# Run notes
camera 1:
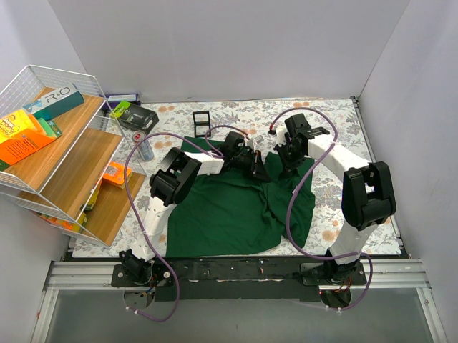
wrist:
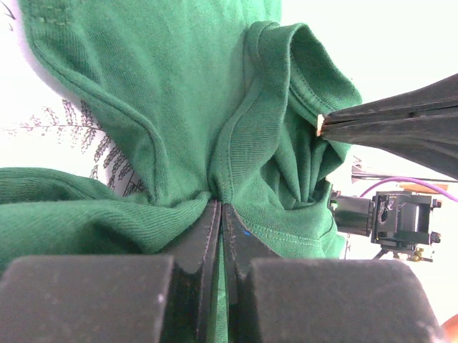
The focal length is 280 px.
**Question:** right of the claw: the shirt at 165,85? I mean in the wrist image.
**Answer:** no

